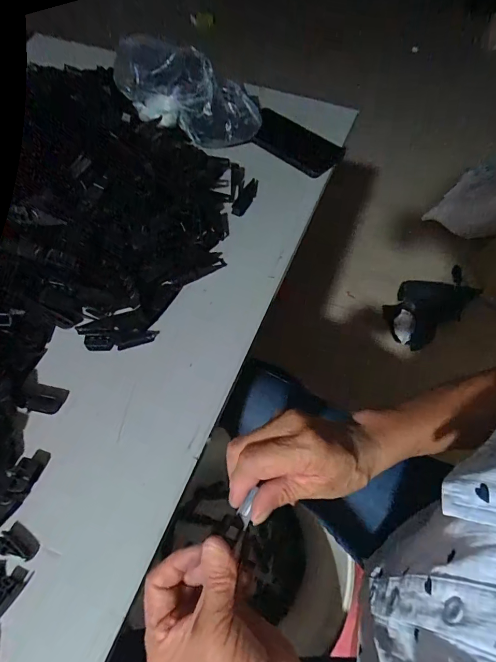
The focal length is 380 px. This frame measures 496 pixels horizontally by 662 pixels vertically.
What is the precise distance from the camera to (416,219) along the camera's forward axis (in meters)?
1.17

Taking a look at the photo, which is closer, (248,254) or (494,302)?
(248,254)

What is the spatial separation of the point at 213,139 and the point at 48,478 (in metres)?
0.47

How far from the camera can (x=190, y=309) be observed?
415mm

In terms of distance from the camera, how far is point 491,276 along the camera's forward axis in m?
1.04

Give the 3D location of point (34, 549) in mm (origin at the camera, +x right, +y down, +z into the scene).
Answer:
(-164, 168, 291)

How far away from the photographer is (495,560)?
192mm

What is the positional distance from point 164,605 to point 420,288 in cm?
108.2

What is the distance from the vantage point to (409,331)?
40.31 inches

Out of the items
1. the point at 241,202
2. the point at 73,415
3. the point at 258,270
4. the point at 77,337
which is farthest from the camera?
the point at 241,202

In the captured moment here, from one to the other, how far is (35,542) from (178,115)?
523 millimetres

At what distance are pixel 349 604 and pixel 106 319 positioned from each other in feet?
1.40

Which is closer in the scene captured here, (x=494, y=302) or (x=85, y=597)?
(x=85, y=597)

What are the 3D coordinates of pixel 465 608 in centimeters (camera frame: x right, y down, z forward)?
(11.2, 14.2, 19.4)

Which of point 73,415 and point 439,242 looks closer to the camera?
point 73,415

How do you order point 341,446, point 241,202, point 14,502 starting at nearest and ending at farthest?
point 341,446
point 14,502
point 241,202

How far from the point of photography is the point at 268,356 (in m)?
1.17

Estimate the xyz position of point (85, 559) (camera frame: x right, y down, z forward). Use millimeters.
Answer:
(-125, 176, 292)

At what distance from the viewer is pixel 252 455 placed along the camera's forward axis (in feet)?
0.83

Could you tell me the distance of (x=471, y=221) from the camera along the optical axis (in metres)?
1.29

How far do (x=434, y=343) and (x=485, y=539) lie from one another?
991 mm

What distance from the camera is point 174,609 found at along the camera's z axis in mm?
248

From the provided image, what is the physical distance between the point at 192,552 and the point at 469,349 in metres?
1.08
